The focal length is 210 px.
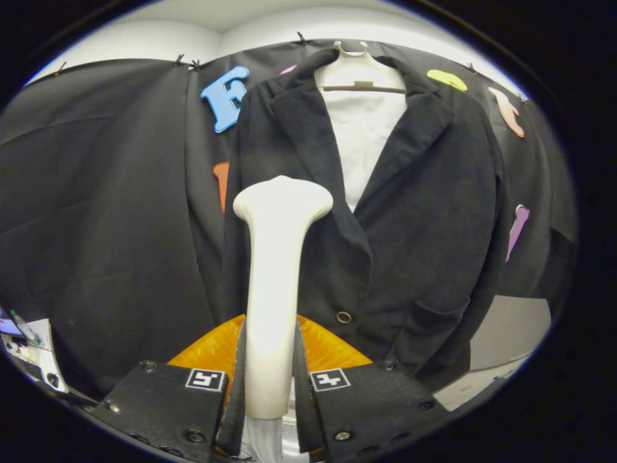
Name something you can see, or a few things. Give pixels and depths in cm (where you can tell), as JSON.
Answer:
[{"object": "white hanger", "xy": [360, 71]}, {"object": "dark woollen jacket", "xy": [421, 212], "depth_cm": 21.2}]

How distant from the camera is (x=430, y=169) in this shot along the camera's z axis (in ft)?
0.656

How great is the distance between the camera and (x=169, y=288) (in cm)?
75.4

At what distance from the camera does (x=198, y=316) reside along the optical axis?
2.984ft

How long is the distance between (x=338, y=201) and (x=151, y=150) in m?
0.786

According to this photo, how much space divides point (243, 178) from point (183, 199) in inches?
25.14

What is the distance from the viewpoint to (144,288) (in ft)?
2.090

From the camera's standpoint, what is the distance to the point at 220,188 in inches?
29.72

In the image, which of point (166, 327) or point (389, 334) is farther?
point (166, 327)

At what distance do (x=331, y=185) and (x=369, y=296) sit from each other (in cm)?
16.4

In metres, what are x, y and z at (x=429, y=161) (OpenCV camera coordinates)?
(0.146, -0.092, 0.198)

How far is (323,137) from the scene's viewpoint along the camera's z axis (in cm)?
23.0

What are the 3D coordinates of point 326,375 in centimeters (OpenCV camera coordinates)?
(1.1, 6.9, 6.6)

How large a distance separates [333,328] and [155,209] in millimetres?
790

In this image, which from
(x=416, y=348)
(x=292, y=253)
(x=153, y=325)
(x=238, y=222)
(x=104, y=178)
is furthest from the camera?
(x=153, y=325)

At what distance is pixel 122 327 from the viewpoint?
531 mm

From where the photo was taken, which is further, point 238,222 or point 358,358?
point 238,222

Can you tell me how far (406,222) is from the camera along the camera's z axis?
0.726 feet
